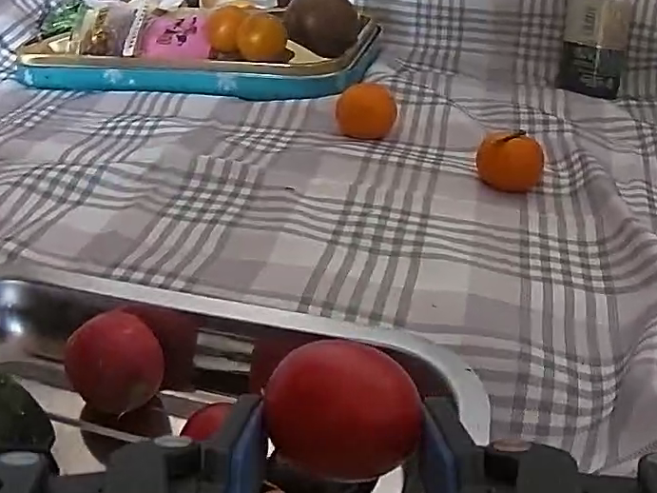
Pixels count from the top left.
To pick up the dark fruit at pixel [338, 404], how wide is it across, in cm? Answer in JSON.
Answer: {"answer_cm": 3.1}
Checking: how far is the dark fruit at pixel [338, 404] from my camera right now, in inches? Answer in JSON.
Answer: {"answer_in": 5.2}
